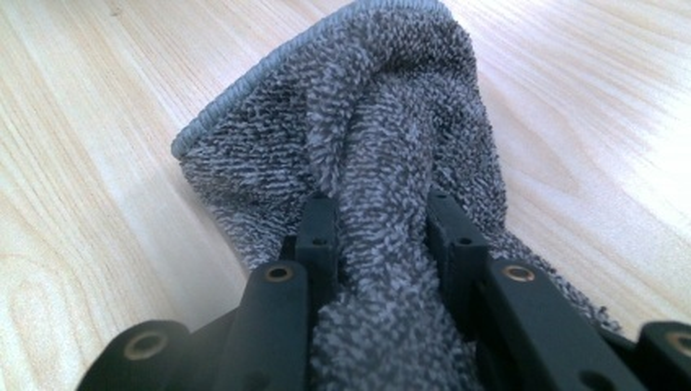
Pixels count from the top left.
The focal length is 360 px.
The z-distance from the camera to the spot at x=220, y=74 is 15.6 centimetres.
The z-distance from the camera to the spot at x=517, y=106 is 15.0 centimetres.
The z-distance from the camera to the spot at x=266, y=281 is 6.6 centimetres.
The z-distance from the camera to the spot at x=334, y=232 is 7.9 centimetres.
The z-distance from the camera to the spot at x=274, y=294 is 6.3 centimetres.
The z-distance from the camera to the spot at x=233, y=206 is 10.0 centimetres.
